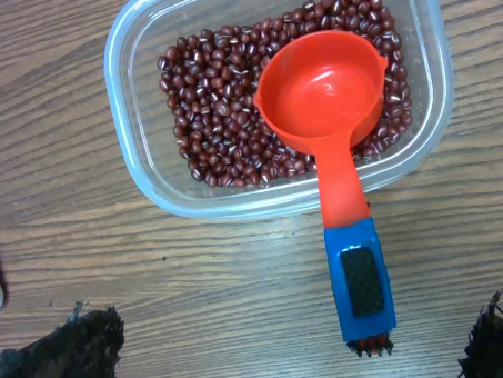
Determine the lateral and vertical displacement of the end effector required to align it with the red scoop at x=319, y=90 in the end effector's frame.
1.0 cm right, 4.2 cm up.
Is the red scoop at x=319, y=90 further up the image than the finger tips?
Yes.
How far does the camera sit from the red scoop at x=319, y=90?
20.3 cm.
